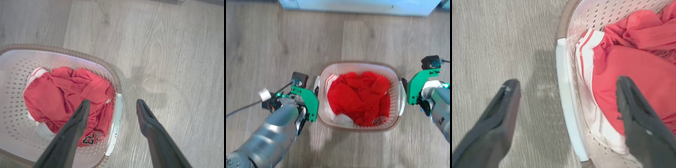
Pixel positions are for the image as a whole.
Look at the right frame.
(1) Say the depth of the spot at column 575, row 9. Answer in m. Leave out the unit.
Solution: 0.240
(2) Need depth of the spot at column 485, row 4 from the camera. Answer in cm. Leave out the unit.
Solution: 39.2
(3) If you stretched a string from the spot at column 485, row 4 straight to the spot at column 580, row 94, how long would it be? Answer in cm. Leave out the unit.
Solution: 22.2
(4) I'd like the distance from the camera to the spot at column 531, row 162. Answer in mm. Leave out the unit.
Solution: 385
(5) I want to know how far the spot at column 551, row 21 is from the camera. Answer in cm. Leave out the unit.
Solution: 38.6
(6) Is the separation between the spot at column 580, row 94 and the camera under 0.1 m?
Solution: no
